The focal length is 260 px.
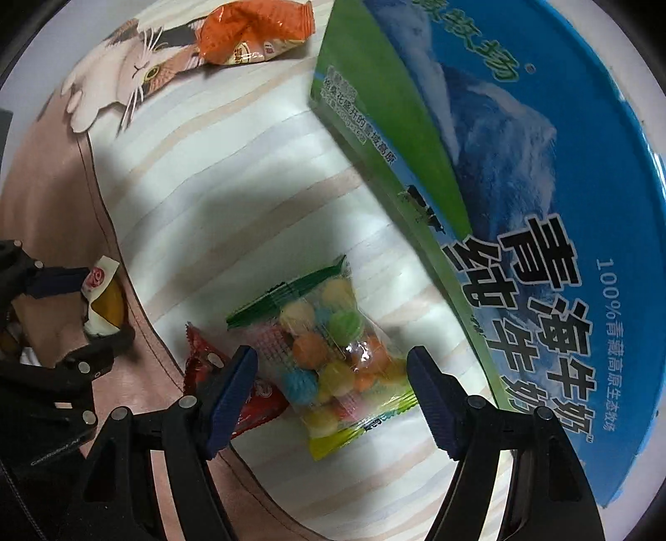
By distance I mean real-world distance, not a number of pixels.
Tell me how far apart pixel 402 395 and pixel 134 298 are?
6.03 inches

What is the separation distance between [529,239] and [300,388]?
0.108 meters

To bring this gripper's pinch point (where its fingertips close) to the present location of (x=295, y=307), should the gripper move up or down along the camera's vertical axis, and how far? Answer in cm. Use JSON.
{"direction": "up", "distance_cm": 2.4}

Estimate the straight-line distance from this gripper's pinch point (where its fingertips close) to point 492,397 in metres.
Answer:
0.109

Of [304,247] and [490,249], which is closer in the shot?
[490,249]

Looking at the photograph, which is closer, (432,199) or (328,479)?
(432,199)

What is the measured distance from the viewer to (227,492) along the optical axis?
12.1cm

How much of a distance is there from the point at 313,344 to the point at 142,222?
0.115 meters

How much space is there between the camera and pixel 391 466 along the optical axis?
121 mm

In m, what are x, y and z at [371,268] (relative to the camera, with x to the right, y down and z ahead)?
(0.019, -0.006, 0.125)

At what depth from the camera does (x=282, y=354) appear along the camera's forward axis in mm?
115

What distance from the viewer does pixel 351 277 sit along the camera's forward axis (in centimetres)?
12.4

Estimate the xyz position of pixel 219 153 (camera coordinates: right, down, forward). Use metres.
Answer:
(-0.060, -0.069, 0.118)

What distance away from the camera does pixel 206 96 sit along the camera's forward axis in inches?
4.53

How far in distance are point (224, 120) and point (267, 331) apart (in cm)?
12.0

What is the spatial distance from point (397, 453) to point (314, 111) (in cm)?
20.2

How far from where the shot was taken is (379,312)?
0.124m

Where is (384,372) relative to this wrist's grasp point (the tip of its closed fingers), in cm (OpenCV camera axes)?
(2.3, 0.6, -1.6)

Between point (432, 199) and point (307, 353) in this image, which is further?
point (307, 353)

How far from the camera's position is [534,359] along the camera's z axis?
8.4cm

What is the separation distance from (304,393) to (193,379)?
2.24 inches

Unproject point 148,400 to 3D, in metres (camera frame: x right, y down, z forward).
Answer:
(-0.115, 0.075, 0.119)

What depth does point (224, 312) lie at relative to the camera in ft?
0.392

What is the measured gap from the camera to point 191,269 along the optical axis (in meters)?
0.117

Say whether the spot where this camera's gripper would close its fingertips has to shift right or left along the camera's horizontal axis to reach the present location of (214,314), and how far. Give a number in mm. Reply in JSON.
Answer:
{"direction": "left", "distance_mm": 59}
